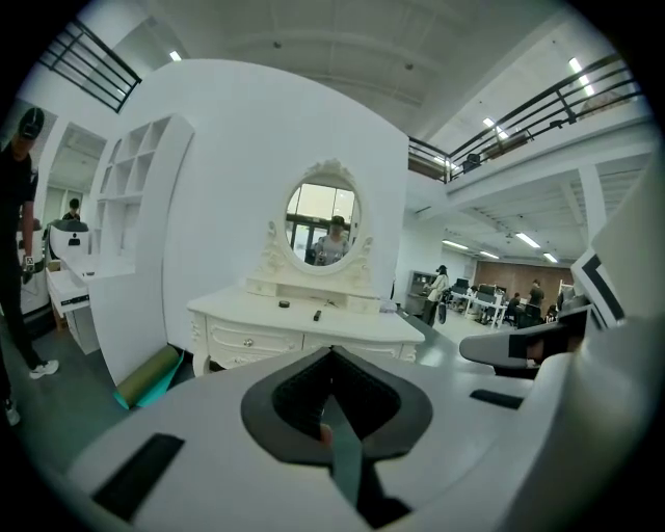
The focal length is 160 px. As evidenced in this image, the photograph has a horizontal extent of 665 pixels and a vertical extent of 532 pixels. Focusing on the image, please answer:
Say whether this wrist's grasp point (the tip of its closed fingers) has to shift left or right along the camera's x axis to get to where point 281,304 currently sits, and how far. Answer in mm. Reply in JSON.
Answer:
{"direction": "left", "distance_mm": 241}

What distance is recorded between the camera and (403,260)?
12.918ft

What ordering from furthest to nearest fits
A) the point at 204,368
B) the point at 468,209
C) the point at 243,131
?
the point at 468,209 → the point at 243,131 → the point at 204,368

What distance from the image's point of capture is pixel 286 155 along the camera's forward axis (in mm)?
871

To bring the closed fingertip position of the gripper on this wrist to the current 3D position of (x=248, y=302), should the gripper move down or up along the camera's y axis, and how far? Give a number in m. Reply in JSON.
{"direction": "down", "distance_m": 0.109}

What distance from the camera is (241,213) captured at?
0.889 meters

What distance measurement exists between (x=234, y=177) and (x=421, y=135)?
4.566 metres

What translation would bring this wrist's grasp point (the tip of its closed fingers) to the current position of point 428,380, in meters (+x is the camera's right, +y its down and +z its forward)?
(0.038, 0.000, -0.052)

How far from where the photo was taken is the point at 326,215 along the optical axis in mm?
954

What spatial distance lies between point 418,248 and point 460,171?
215.3 centimetres

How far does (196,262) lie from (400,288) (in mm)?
4176

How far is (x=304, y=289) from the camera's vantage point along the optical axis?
89.2 centimetres

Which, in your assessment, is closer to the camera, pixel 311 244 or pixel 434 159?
pixel 311 244

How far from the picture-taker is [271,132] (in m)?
0.849

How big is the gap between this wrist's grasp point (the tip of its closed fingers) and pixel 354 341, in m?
0.505

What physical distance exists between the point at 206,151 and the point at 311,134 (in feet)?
2.655

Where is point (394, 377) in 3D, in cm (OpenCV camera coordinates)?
(3.0, 5.3, 6.3)

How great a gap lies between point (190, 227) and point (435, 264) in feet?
16.568

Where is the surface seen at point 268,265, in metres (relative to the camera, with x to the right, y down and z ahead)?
(-0.379, -0.013, 0.902)

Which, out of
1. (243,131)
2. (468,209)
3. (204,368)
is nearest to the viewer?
(204,368)

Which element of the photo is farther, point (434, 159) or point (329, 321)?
point (434, 159)

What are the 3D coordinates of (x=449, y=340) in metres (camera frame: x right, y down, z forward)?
(2.216, 1.375, 2.410)

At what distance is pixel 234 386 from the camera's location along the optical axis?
54 mm

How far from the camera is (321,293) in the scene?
90.5cm

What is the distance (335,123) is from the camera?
0.869m

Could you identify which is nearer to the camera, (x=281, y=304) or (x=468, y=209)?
(x=281, y=304)

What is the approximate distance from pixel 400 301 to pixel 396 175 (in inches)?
144.84
